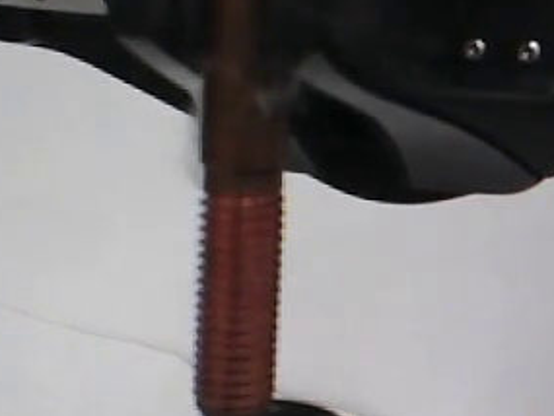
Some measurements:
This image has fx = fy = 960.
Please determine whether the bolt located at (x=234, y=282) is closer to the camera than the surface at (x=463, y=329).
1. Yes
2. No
1. Yes

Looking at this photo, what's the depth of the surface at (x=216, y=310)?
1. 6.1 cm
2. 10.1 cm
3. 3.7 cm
2. 10.1 cm

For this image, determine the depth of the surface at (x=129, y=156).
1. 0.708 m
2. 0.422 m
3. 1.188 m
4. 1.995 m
1. 0.708 m

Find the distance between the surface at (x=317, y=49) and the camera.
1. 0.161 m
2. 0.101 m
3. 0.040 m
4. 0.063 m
2. 0.101 m

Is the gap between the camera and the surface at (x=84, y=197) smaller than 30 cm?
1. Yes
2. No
2. No

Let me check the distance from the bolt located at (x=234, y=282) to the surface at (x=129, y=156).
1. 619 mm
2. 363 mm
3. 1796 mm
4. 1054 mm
1. 619 mm

